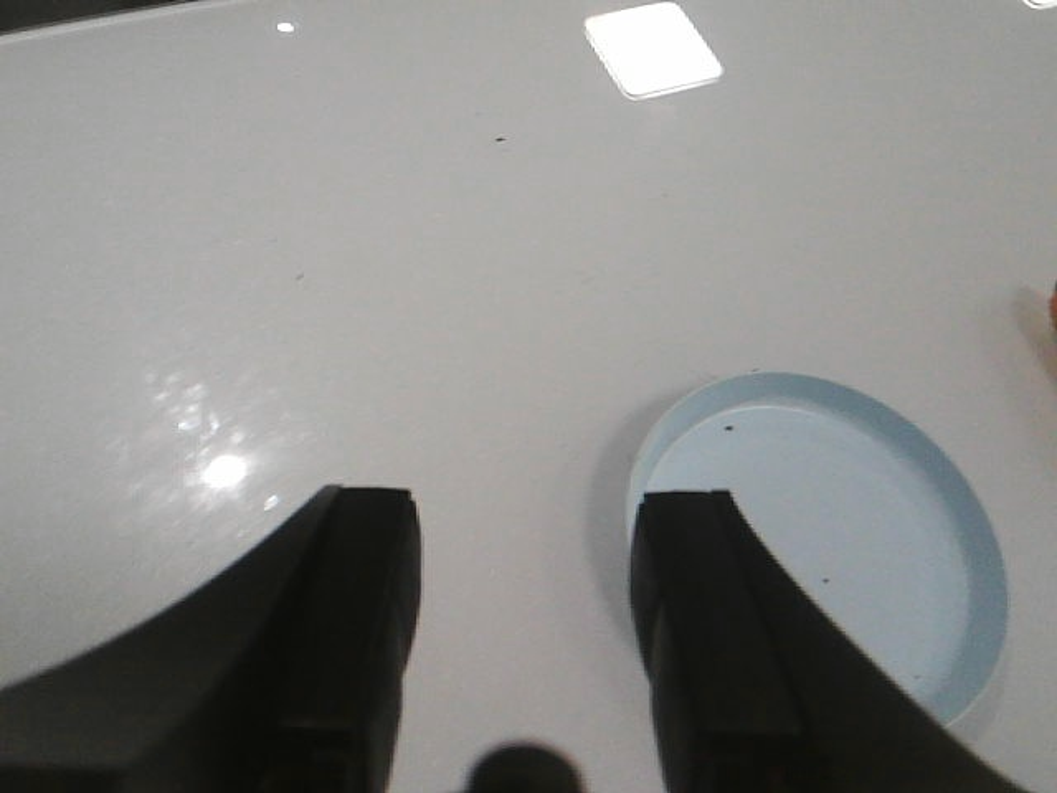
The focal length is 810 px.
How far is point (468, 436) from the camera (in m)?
0.422
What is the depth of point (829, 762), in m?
0.066
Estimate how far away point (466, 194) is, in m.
0.506
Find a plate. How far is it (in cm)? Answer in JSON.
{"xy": [861, 504], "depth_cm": 42.3}
